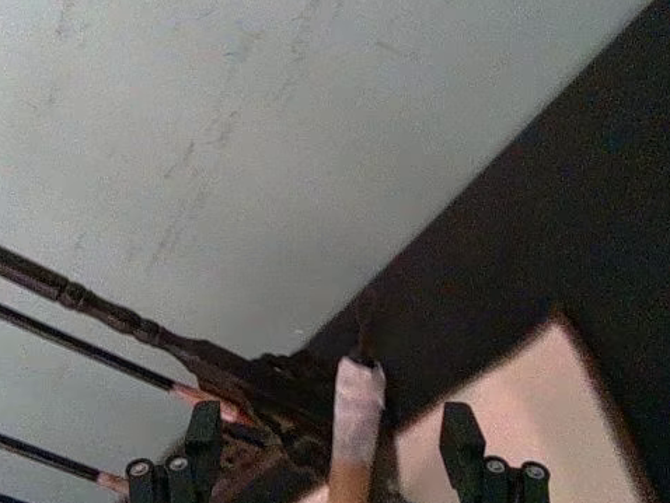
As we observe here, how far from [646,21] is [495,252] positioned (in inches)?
6.03

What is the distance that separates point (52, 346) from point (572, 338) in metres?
0.481

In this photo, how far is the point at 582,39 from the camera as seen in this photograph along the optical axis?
13.54 inches

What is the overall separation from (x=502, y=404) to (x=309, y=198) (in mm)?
210

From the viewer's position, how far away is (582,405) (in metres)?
0.240

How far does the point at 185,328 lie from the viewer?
0.514m

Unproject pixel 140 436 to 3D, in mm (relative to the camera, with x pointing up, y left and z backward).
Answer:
(-216, 227, -634)

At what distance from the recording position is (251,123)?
38.0 cm

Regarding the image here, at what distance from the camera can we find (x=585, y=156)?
311mm

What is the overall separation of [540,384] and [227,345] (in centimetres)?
33.4

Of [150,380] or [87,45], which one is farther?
[87,45]

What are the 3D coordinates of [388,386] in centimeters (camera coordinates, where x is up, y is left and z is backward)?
(-9.0, -3.6, -37.2)

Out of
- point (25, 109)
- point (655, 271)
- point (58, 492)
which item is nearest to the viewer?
point (655, 271)

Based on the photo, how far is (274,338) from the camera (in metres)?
0.521

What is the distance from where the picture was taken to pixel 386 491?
30.6cm

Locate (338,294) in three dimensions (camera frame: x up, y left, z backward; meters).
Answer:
(-0.038, -0.002, -0.483)

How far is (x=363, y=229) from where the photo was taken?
1.437 ft

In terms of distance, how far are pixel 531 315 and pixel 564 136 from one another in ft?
0.377

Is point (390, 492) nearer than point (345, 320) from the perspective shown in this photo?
Yes

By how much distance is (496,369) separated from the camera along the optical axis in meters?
0.290

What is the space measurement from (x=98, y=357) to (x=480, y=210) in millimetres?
252

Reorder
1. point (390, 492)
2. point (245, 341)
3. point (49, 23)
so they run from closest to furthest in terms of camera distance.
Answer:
point (390, 492) → point (49, 23) → point (245, 341)

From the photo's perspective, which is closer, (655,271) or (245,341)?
(655,271)
